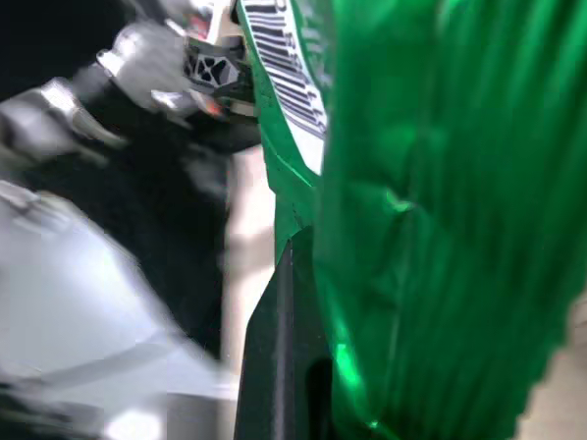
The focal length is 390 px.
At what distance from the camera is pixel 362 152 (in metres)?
0.065

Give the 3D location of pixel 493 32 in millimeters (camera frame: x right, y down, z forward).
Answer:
(25, -23, 47)

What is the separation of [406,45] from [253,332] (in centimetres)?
5.1

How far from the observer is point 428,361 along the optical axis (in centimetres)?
6.1

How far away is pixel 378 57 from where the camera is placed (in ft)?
0.187

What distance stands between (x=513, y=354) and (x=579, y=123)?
3.3cm

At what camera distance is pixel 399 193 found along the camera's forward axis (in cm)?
6.2

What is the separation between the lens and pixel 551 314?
5.4 cm

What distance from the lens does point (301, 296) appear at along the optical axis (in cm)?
7.1

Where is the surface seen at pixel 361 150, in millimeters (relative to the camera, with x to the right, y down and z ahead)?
(11, -12, 65)

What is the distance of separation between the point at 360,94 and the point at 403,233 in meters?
0.023

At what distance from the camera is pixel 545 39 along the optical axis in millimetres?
46

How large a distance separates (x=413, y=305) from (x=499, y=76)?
3.5 cm

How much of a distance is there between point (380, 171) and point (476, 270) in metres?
0.021

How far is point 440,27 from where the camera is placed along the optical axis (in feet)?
0.167

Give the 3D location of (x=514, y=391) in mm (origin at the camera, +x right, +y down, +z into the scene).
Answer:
(33, 26, 58)

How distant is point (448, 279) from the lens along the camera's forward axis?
58 mm
